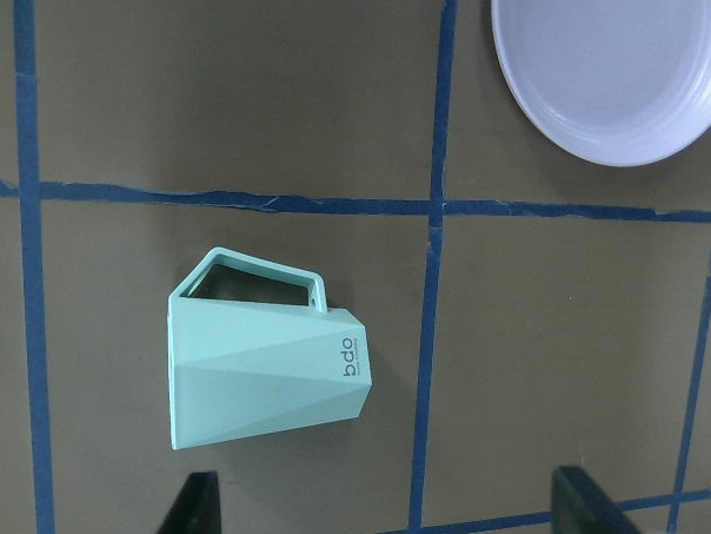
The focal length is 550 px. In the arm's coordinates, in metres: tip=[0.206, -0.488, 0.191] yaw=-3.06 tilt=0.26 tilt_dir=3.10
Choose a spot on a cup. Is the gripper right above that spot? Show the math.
Cup: pixel (261, 370)
Where the gripper would land: (300, 361)
Offset right in the image ~ -0.021 m
Offset up in the image ~ -0.001 m
Image right, in the arm's axes = (cos(yaw), sin(yaw)) = (cos(-3.06), sin(-3.06)) = (-0.997, -0.082)
Image up, in the arm's axes = (-sin(yaw), cos(yaw)) = (0.082, -0.997)
Move = offset right * image right + offset up * image up = -0.021 * (-0.997, -0.082) + (-0.001) * (0.082, -0.997) = (0.021, 0.003) m
New position = tip + move = (0.206, -0.488) + (0.021, 0.003) = (0.227, -0.485) m
Distance to move = sqrt(0.021**2 + 0.003**2) = 0.021 m
Lined up (within 0.02 m)? 0.021 >= 0.02, so no
